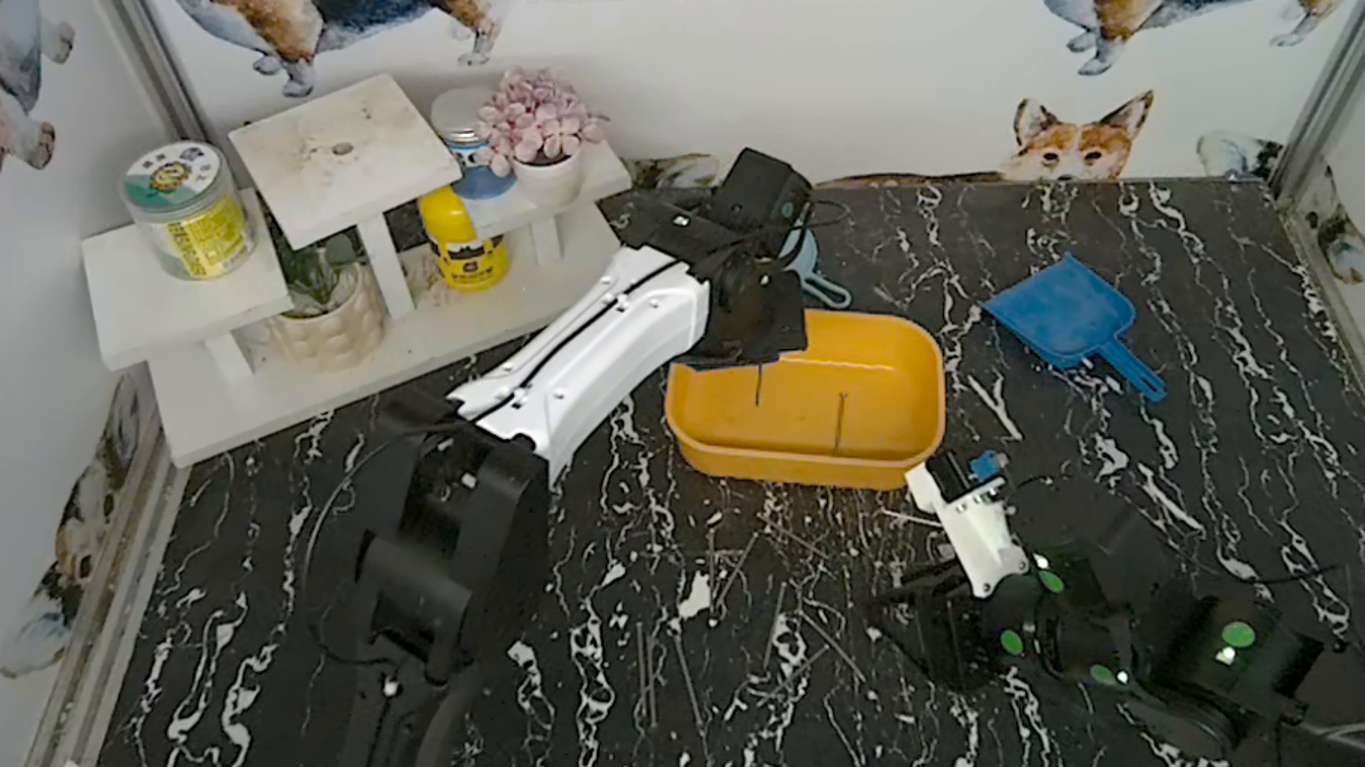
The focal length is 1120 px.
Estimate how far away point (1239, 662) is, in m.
0.578
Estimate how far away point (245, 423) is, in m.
1.036
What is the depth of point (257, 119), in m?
0.982
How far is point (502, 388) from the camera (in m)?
0.592
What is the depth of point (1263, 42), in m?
1.144
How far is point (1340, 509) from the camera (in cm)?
99.0
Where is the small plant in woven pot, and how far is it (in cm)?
(332, 322), 102.3 cm
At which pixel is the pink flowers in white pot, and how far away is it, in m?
(532, 130), 0.929 m
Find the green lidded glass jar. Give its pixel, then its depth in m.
(200, 229), 0.915 m
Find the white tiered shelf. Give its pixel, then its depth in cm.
(355, 269), 105.3 cm
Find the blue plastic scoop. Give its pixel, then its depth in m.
(1066, 312), 1.134 m
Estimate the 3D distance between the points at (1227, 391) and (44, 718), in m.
1.081
